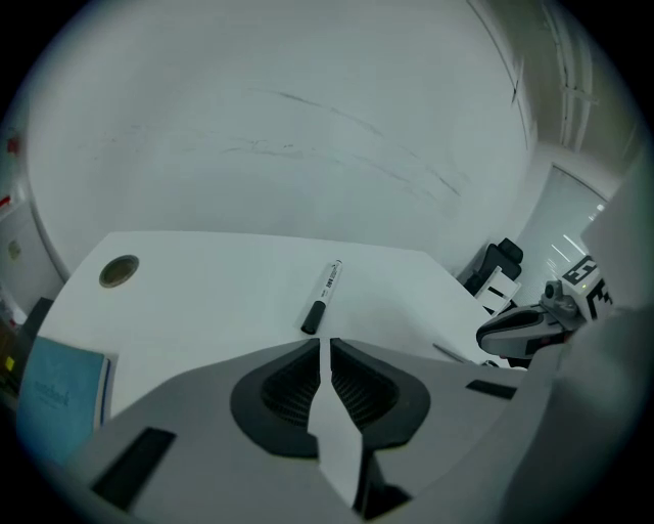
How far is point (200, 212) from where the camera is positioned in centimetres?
36.1

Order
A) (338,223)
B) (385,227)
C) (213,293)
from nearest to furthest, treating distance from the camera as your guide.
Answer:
(213,293), (338,223), (385,227)

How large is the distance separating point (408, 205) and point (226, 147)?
0.694 metres

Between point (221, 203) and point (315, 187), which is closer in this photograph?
point (221, 203)

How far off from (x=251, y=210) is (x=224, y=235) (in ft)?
0.687

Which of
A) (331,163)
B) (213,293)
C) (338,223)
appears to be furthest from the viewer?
(338,223)

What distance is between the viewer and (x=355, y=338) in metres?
0.167

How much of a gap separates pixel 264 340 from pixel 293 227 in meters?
0.417

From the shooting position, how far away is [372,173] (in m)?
0.479

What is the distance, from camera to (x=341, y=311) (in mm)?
194

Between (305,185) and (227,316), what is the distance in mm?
415

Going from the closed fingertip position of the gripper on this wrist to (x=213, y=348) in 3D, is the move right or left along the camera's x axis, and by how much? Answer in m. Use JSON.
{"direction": "left", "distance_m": 0.111}

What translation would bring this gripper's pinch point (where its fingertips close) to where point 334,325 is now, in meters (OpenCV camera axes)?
(0.001, 0.021, 0.064)

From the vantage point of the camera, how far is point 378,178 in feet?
1.630

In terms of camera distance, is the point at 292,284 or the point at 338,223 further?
the point at 338,223

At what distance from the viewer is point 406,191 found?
0.567 m

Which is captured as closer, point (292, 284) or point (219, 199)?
point (292, 284)

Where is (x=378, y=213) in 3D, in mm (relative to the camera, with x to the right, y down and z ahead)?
(209, -199, 587)

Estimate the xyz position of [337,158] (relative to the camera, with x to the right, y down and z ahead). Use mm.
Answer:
(34, -318, 415)

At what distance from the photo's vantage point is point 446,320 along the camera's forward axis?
0.785ft

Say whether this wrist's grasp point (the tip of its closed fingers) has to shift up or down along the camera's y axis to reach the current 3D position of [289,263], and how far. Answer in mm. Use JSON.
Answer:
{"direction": "up", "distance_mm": 52}

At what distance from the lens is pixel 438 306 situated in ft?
0.881

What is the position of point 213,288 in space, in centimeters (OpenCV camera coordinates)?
(-13.6, 3.0, 15.9)

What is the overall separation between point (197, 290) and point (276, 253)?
0.131 m

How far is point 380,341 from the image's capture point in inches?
6.80

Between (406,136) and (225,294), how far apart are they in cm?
68.3

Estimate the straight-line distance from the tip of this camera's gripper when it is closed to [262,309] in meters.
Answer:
0.095
